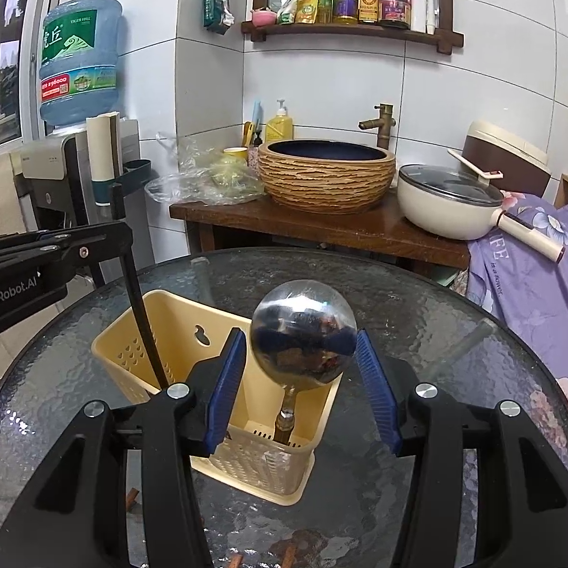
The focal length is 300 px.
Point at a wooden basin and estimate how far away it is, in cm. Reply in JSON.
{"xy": [326, 175], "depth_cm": 64.5}
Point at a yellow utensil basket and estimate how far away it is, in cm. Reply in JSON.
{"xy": [178, 329], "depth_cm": 20.3}
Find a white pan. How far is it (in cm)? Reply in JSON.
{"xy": [450, 200], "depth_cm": 56.5}
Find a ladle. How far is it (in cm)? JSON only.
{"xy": [303, 335], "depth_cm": 11.0}
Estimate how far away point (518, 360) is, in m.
0.323
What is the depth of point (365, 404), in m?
0.287
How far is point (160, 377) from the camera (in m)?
0.177
